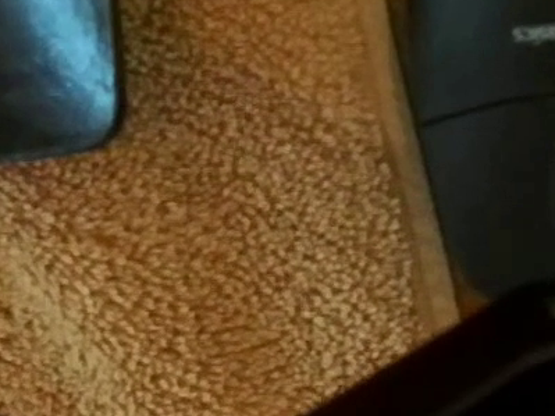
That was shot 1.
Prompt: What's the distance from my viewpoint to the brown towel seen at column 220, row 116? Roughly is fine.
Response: ~8 in

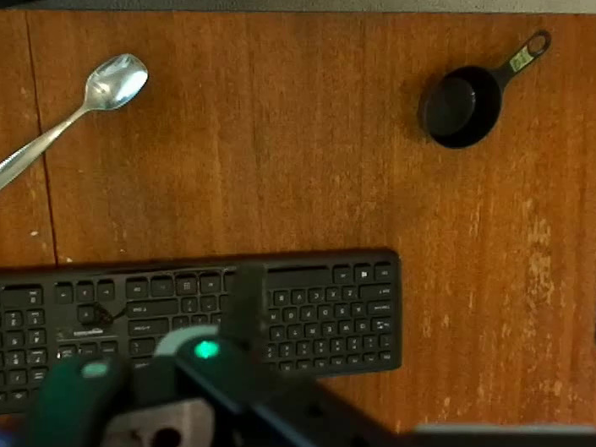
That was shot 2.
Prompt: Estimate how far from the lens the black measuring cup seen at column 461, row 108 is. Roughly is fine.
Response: ~26 in

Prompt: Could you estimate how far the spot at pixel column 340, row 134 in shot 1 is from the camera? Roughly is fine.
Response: ~8 in

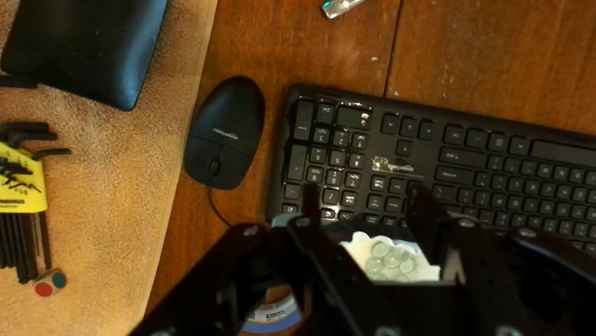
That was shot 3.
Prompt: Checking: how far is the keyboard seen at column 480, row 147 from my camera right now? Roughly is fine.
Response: ~13 in

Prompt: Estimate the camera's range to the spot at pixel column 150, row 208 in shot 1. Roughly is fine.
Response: ~8 in

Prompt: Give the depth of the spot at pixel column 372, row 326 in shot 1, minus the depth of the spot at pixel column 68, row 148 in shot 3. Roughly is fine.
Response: -4 in

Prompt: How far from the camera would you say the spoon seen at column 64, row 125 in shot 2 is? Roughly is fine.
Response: ~23 in

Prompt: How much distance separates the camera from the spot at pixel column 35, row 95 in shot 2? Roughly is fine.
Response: ~22 in

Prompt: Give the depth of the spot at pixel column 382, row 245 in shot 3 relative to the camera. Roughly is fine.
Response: ~14 in

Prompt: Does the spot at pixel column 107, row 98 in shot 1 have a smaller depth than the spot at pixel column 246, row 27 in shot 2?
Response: Yes

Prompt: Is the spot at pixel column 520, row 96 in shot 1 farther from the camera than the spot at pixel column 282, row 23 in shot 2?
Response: No

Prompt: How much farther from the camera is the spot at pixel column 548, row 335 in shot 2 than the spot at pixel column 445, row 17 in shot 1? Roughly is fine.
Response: 23 in

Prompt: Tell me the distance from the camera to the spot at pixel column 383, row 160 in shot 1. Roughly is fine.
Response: ~8 in

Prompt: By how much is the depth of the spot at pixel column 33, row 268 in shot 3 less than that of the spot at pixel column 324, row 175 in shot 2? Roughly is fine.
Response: 13 in

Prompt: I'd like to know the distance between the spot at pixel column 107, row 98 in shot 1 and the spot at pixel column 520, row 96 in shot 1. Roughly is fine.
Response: ~3 in

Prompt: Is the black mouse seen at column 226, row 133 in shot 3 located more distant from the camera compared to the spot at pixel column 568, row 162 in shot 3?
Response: No

